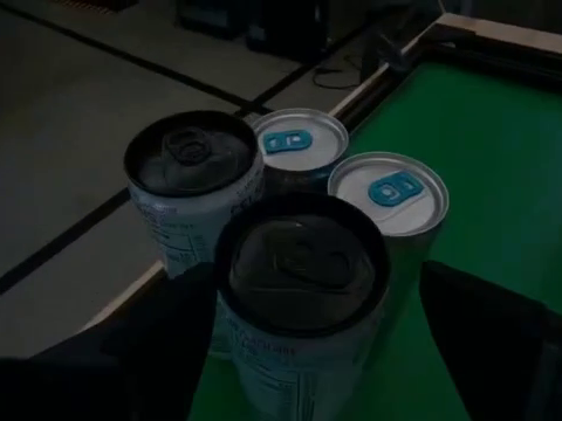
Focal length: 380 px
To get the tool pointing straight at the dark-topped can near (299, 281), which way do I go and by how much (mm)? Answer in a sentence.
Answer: To point right at the dark-topped can near (299, 281), I need to shift 4 millimetres to the left and 4 millimetres down.
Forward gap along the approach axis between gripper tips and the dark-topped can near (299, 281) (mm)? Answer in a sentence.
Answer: Along the tool axis, the dark-topped can near (299, 281) sits beyond the tool tip by 6 millimetres.
